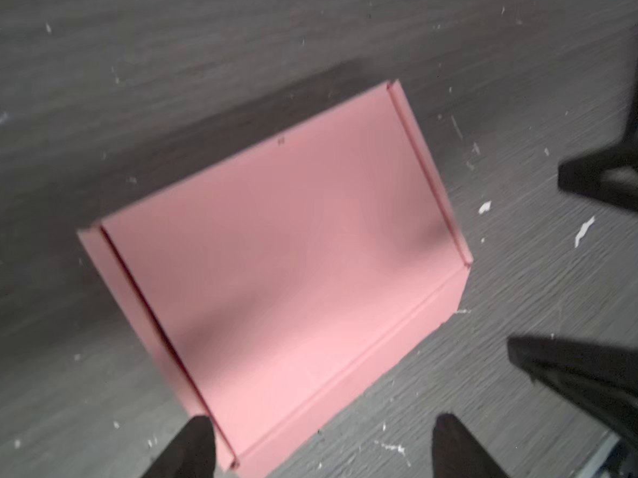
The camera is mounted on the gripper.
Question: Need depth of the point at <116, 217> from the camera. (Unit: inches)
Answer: 5 inches

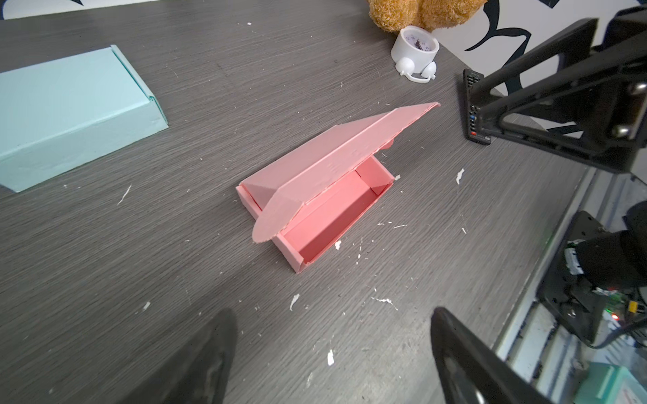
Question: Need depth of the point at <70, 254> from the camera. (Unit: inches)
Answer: 9 inches

